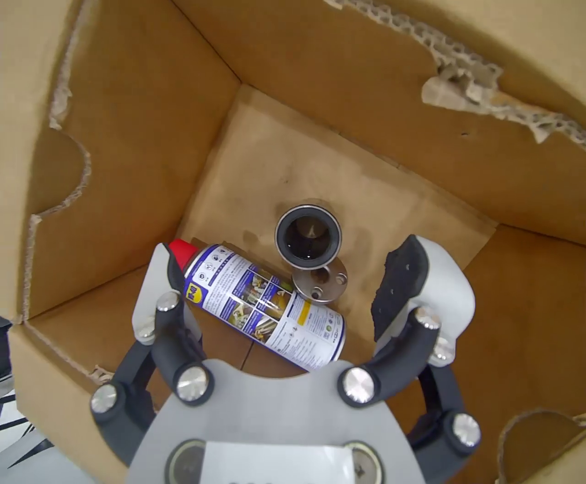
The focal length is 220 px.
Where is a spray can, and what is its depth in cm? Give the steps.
Position in the image: (263, 306)
Opposite edges: (237, 329), (270, 273)
Span in the image = sqrt((270 - 237)**2 + (329 - 273)**2) = 65 px
Physical span ~ 5.8 cm
Depth = focal length * physical span / span in the image = 220 * 5.8 / 65 = 19.6 cm
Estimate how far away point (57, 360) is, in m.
0.129
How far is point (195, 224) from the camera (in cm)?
25.4
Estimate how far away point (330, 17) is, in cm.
7.4
